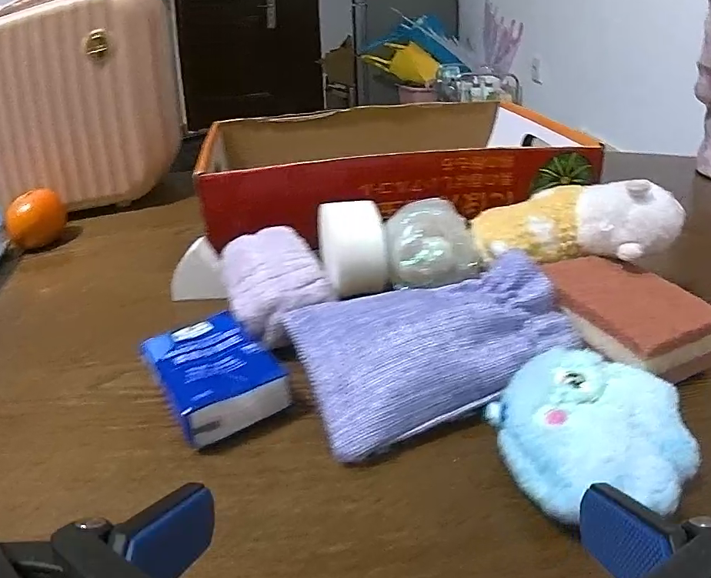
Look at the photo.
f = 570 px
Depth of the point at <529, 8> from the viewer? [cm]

184.2 centimeters

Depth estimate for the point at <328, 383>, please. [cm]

25.7 centimeters

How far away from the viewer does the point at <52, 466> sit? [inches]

9.7 inches

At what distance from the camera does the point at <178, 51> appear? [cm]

446.6 centimeters

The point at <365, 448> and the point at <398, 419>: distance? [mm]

19 millimeters

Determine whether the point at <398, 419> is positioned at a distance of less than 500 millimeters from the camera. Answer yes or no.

Yes

